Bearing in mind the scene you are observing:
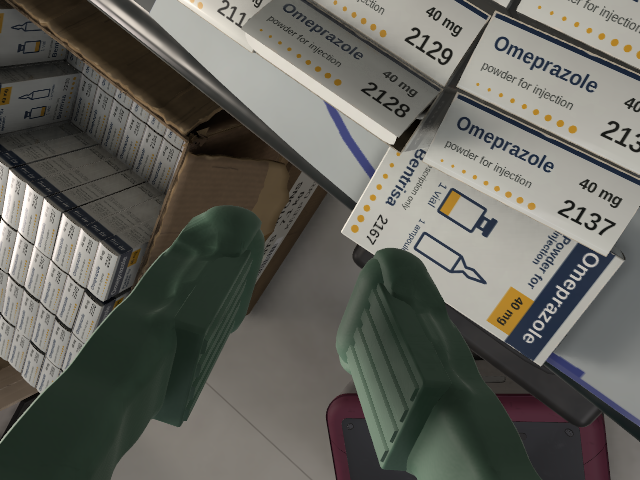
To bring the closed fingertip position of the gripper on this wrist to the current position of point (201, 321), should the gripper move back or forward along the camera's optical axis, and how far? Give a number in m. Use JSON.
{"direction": "back", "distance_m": 0.039}

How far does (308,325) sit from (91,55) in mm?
712

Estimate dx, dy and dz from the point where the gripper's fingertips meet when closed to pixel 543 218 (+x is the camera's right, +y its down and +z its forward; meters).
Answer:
(0.074, -0.017, 0.053)

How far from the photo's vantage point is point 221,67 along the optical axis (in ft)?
1.154

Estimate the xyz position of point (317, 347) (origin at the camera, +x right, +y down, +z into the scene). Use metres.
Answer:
(-0.005, 0.207, 1.158)

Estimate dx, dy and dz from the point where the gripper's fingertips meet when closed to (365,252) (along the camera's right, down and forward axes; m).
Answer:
(0.052, 0.003, 0.493)

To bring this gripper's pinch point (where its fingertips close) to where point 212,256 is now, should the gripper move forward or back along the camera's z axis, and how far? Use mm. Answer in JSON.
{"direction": "back", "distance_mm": 22}

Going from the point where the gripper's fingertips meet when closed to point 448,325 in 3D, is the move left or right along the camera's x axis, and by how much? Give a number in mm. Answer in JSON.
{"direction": "right", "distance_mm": 30}

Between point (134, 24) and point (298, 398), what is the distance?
94.2cm

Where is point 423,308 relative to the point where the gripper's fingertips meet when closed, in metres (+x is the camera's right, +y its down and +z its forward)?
(0.025, 0.004, -0.014)

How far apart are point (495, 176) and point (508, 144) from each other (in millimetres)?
11

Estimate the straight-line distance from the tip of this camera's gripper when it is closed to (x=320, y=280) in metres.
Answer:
0.997

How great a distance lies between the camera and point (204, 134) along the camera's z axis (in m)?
0.542

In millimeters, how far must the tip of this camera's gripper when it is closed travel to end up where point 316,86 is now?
83

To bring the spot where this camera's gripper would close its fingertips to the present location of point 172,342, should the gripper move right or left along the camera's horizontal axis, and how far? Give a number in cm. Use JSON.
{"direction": "left", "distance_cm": 1.9}

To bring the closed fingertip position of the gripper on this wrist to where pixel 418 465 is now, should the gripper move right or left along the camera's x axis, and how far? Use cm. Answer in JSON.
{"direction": "right", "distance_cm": 2.1}

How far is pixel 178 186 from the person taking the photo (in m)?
0.559

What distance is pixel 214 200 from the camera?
59.4 centimetres

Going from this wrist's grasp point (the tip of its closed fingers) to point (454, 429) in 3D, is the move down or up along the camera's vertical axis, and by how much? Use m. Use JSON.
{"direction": "down", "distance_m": 0.020}

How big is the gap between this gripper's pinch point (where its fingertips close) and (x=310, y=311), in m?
1.023
